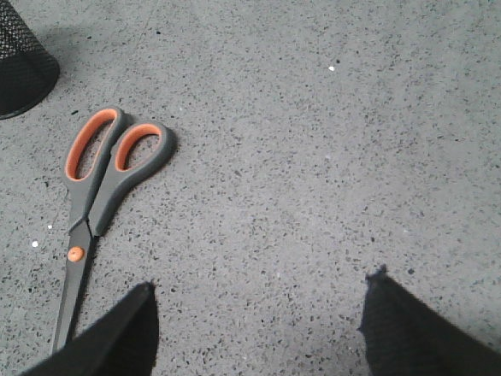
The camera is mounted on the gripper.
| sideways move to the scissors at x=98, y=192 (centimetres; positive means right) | -11.1 |
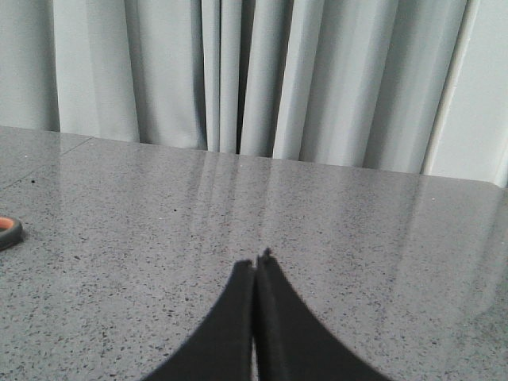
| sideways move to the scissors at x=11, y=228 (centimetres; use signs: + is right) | -19.8 |
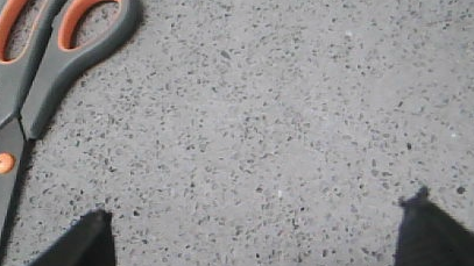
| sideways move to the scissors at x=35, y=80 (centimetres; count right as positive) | -11.0 |
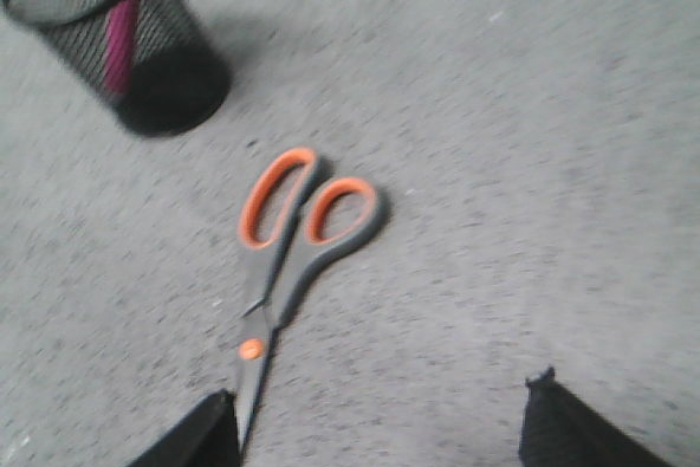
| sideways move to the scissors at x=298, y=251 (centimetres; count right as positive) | -4.1 |
